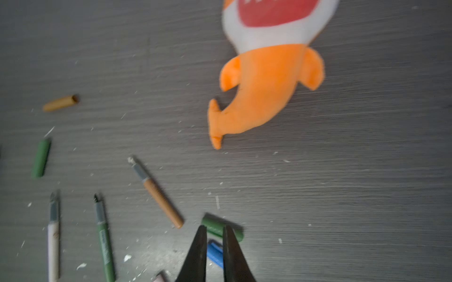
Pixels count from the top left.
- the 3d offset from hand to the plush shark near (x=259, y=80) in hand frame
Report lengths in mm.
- Right by 52mm; up by 66mm; forward by 126mm.
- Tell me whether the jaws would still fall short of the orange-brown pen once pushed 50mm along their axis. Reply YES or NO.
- YES.
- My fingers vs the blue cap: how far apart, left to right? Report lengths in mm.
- Right by 1mm.
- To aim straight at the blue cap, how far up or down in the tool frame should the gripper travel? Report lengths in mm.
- Down by 128mm.
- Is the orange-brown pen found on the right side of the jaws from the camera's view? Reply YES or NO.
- NO.
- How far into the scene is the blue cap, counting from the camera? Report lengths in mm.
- ~207mm.
